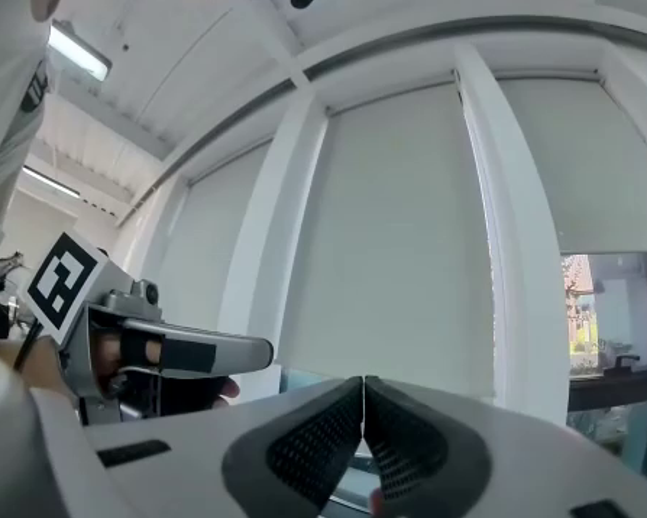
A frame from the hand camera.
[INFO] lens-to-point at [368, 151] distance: 92.8 cm
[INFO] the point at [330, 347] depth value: 71.1 cm
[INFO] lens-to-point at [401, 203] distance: 74.7 cm
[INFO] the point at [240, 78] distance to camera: 126.9 cm
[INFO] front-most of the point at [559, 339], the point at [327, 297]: the point at [559, 339]
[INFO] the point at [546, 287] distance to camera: 29.2 cm
